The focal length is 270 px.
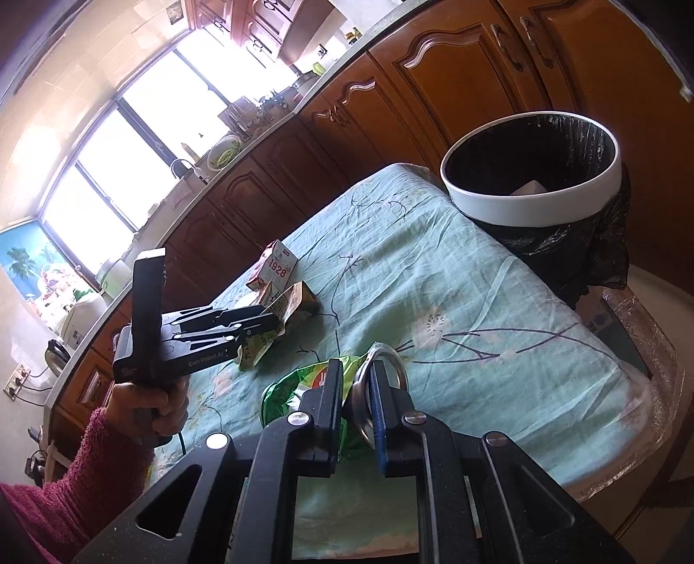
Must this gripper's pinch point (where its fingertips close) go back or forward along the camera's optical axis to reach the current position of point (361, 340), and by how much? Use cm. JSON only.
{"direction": "forward", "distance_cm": 6.2}

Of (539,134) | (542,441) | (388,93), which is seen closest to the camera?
(542,441)

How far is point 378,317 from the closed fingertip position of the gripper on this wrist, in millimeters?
73

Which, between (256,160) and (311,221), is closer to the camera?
(311,221)

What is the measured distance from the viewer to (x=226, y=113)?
1389 mm

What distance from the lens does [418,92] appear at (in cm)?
57.1

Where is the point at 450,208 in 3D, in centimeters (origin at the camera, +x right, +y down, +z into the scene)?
(9.6, -8.7, 23.8)

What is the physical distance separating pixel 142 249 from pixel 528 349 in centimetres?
232.8

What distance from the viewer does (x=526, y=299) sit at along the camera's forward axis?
0.14 meters

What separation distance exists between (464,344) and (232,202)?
60.45 inches

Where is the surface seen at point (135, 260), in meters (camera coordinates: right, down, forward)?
(-0.167, -0.029, 0.155)

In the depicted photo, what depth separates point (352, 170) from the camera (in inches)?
55.23

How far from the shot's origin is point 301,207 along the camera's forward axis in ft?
5.00

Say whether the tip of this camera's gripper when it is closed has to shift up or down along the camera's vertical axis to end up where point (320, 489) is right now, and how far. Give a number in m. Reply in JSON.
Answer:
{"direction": "down", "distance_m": 0.086}

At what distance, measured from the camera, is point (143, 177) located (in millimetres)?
1517

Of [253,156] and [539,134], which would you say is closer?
[539,134]

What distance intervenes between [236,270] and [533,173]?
5.173 ft

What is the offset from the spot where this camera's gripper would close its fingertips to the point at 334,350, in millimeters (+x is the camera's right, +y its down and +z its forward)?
(-16, 7, 85)

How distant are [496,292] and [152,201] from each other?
238.1 centimetres

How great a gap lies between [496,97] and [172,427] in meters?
0.79

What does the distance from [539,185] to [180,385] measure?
428 millimetres

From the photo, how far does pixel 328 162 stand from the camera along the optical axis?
1.47 meters

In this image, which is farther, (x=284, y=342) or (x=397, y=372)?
(x=284, y=342)

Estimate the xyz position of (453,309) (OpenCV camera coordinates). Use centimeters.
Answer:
(6.8, 0.8, 17.2)

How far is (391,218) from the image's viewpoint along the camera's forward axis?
31.0 centimetres

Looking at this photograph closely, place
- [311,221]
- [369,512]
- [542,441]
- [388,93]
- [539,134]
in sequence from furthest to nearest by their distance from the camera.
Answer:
[388,93] → [311,221] → [539,134] → [369,512] → [542,441]

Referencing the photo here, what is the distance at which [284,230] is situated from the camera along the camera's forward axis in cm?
154.4
